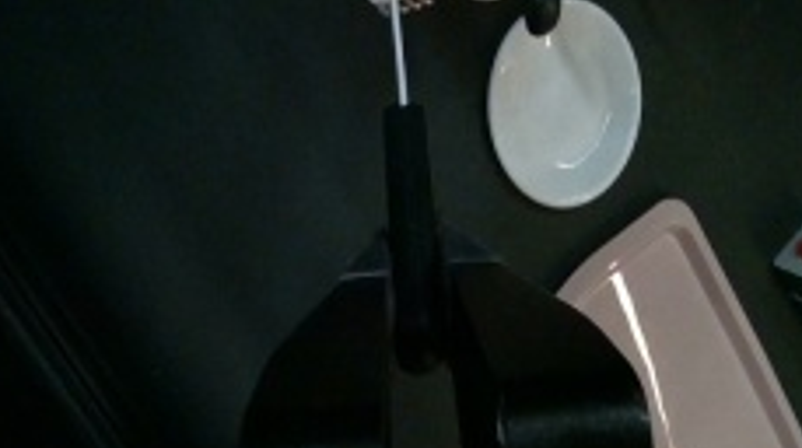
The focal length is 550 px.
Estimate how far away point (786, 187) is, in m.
0.349
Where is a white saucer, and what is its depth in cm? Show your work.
Location: (565, 103)
Endpoints: (488, 103), (639, 103)
Size in pixels = 639 - 488 = 151 px
Real size ≈ 9.3 cm
Depth = focal length · real size / size in pixels = 550 · 9.3 / 151 = 33.9 cm
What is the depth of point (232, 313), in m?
0.340
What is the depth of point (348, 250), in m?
0.340
